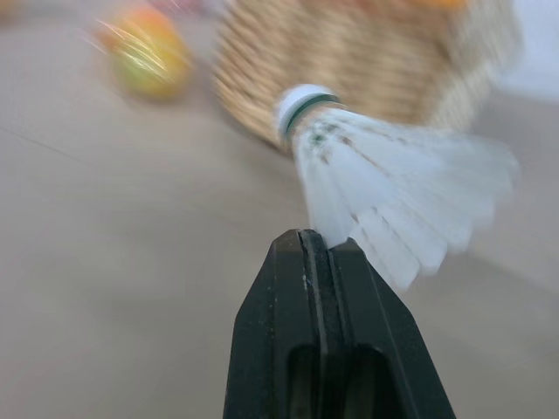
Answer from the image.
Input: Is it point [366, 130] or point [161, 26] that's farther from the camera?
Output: point [161, 26]
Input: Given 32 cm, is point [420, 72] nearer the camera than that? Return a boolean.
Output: true
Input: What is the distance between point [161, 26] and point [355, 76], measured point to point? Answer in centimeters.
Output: ~17.9 cm
